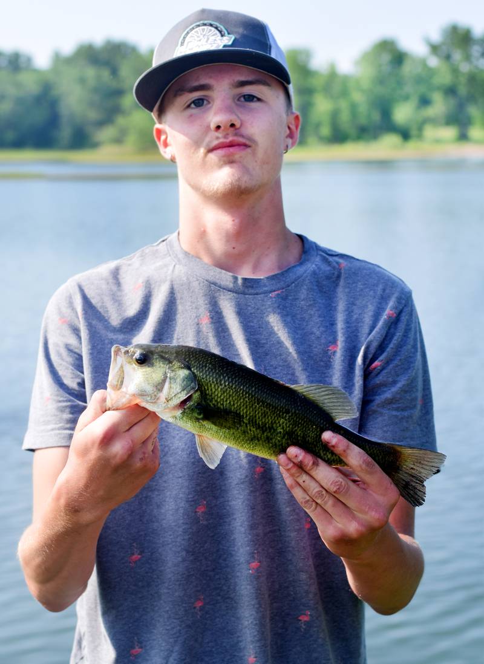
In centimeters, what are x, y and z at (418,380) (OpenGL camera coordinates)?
(62, -17, -310)

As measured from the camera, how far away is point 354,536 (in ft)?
8.80

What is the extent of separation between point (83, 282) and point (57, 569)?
1009 mm

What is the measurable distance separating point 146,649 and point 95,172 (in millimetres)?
68587

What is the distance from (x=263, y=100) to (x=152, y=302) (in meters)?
0.86

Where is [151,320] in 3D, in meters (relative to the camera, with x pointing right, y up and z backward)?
(-0.32, 0.04, -3.12)

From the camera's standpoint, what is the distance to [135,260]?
10.9 feet

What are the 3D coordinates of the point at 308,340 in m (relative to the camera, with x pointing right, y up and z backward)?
(0.23, -0.03, -3.10)

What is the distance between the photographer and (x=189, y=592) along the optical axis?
2.96 meters

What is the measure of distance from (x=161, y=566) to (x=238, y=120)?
1.57 meters

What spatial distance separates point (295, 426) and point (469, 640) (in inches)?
157

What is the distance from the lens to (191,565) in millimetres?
2971

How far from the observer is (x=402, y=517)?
3139mm

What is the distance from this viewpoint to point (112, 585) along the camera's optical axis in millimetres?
3027

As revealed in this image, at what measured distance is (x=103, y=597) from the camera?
304cm

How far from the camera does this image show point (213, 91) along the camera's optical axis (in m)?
3.27

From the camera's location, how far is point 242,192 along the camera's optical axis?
314 centimetres

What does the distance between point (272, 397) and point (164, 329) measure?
1.87 feet
